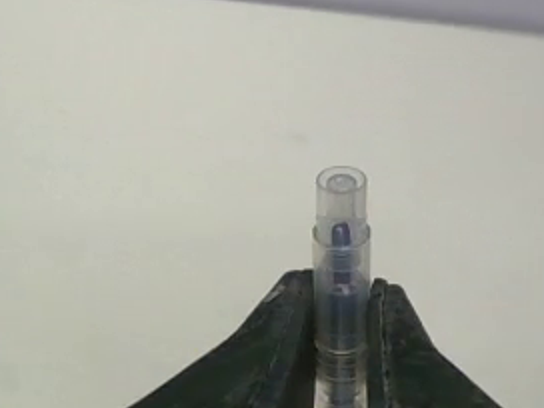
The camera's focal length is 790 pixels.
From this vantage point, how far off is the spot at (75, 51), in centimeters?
58.8 centimeters
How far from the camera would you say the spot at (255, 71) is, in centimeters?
62.7 centimeters
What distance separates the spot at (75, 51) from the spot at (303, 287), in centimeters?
49.0 centimeters
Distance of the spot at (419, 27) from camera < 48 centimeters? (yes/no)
no
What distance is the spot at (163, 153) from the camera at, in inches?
21.9 inches
